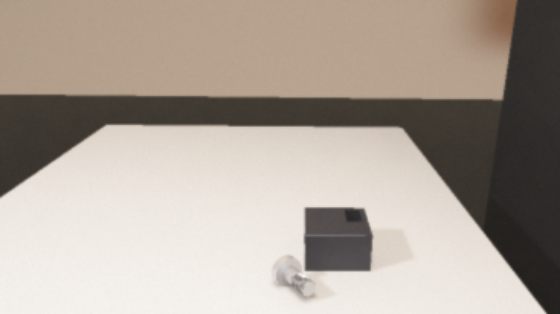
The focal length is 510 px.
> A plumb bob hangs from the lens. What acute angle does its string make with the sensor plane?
17°.
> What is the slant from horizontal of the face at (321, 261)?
90°.
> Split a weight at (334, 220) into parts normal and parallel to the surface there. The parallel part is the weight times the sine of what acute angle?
0°.
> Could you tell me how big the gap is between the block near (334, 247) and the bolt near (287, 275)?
1.9 centimetres.
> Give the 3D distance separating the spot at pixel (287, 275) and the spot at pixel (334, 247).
7.8 centimetres.
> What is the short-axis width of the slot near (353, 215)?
2.2 centimetres.
